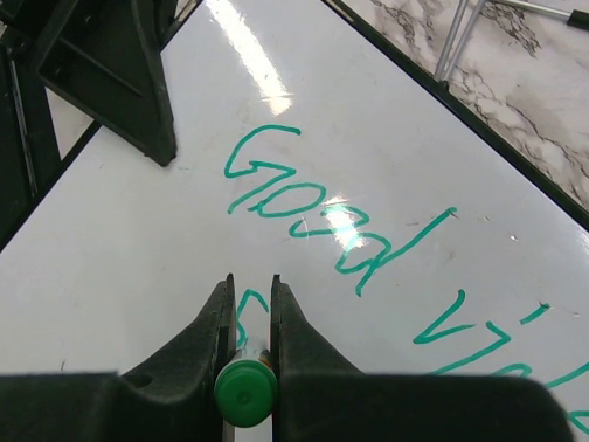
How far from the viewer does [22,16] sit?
21.4cm

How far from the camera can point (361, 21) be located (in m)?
0.216

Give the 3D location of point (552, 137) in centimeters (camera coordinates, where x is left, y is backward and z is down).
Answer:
(-18.1, -32.9, -5.8)

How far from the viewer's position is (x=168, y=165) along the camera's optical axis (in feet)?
0.761

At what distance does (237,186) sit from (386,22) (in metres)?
0.237

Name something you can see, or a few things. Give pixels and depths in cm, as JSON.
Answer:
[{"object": "green-capped marker", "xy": [247, 394], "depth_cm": 7.3}]

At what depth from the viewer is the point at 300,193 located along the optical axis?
0.217 meters

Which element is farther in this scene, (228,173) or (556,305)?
(228,173)

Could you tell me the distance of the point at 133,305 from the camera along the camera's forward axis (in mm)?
234

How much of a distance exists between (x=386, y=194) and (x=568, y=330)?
9.4 centimetres

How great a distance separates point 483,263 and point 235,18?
16.4 centimetres

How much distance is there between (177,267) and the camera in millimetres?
230

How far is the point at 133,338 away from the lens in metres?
0.233

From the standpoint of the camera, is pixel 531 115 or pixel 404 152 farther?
pixel 531 115

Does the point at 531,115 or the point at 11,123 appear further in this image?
the point at 11,123

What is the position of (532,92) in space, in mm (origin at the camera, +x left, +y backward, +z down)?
(-173, -342, -93)

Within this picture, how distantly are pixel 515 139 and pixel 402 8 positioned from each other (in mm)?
145

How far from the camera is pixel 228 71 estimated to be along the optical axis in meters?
0.227
